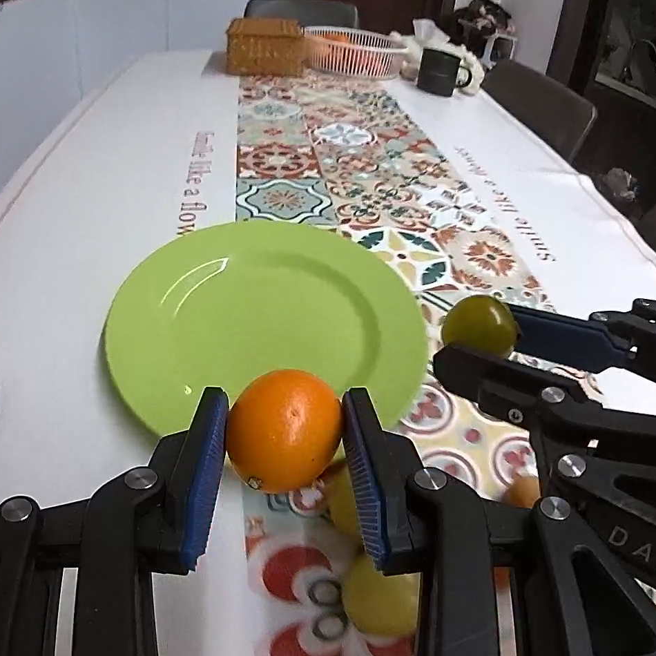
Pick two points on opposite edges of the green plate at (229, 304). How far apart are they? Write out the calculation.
Actual size ≈ 22.3 cm
Opposite edges: (104, 331), (422, 319)
Apparent size = √((422 − 104)² + (331 − 319)²) = 318 px
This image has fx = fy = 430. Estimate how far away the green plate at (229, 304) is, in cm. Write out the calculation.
Distance = focal length × actual size / apparent size = 430 × 22.3 / 318 = 30.2 cm
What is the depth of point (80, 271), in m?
0.341
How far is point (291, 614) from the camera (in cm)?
16.9
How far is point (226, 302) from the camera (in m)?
0.317
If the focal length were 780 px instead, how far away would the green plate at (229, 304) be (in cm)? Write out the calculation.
Distance = focal length × actual size / apparent size = 780 × 22.3 / 318 = 54.7 cm
